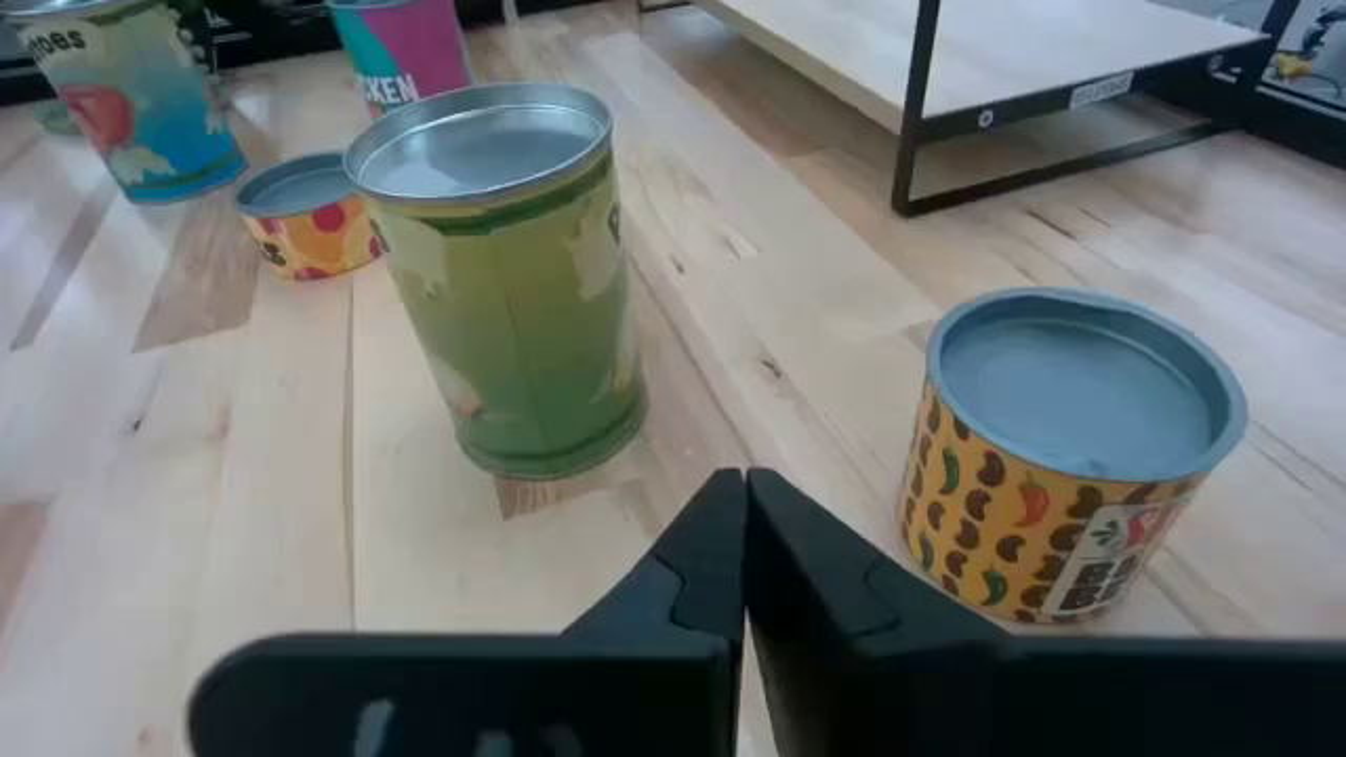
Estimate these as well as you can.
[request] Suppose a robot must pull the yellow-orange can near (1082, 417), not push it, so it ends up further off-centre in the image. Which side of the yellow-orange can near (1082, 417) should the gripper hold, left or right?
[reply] Right
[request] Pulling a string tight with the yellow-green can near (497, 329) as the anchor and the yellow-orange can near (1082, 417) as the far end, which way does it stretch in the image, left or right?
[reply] Right
